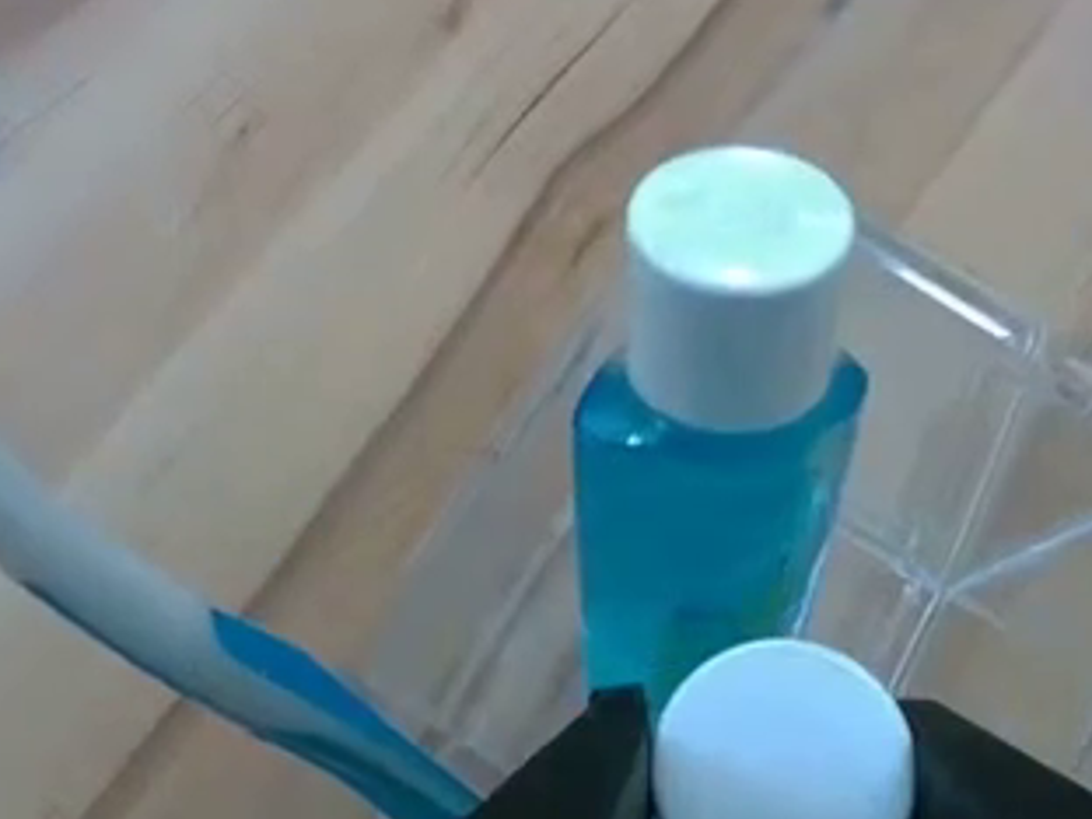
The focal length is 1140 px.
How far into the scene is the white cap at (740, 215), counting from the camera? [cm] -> Close to 11.5 cm.
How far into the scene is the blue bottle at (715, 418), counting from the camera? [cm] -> Close to 12.4 cm.
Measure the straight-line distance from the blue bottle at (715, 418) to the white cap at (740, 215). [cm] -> Around 2.2 cm, point to point.
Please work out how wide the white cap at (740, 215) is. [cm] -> 2.1 cm or so.
